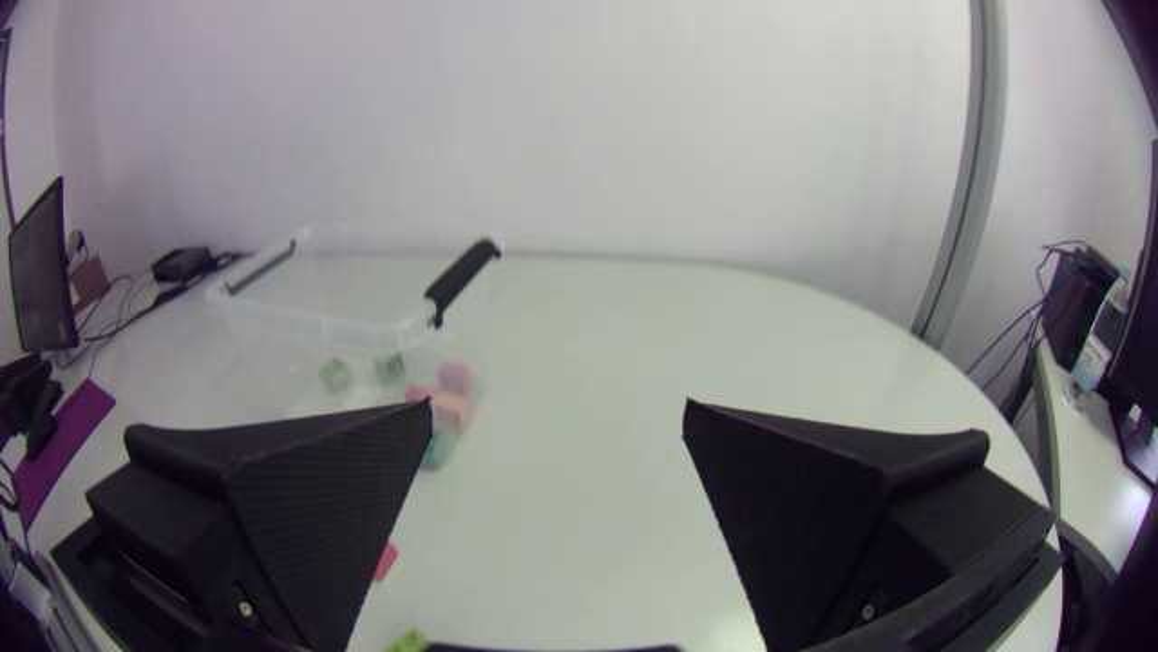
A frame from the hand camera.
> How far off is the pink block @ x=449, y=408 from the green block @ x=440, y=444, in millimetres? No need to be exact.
36
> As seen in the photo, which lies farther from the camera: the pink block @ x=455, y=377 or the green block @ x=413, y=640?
pink block
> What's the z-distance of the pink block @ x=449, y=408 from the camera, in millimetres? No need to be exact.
359
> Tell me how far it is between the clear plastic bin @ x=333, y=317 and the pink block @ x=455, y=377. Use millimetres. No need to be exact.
136
